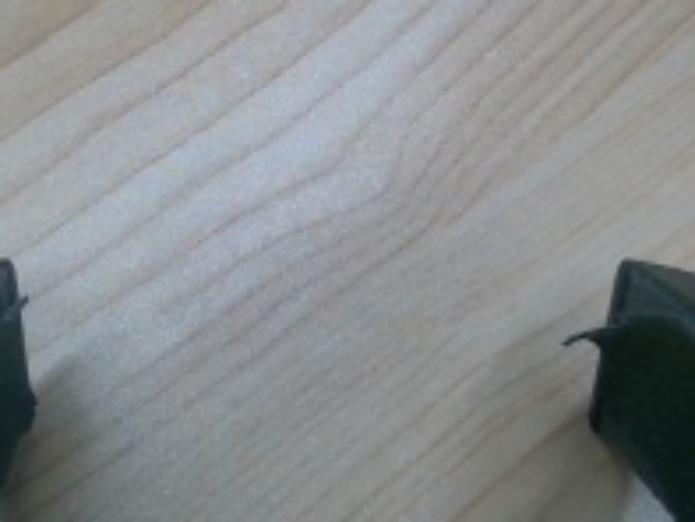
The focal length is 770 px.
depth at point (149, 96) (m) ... 0.125
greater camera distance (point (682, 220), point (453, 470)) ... point (682, 220)
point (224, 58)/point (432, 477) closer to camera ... point (432, 477)
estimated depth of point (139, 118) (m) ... 0.123
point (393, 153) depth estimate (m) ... 0.125
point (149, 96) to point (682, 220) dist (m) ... 0.086
